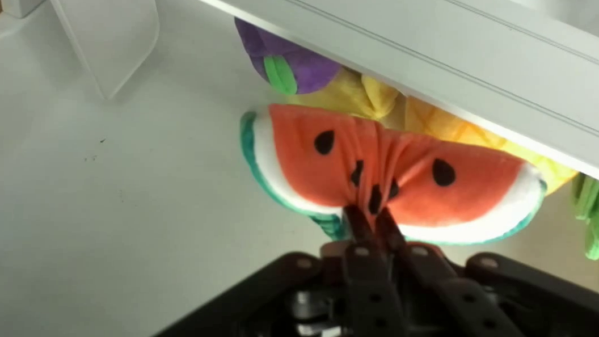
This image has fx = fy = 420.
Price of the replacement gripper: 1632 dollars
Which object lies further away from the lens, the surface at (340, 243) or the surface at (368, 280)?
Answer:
surface at (340, 243)
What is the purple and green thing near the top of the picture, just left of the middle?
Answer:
A purple soft toy
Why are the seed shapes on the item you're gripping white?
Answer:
They aren't white; they're black.
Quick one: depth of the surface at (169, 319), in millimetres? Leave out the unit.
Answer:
292
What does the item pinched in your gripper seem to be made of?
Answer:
Soft fabric
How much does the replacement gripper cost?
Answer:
The replacement gripper costs 1632 dollars.
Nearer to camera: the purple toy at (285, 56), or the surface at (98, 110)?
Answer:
purple toy at (285, 56)
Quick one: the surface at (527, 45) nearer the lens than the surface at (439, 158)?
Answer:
No
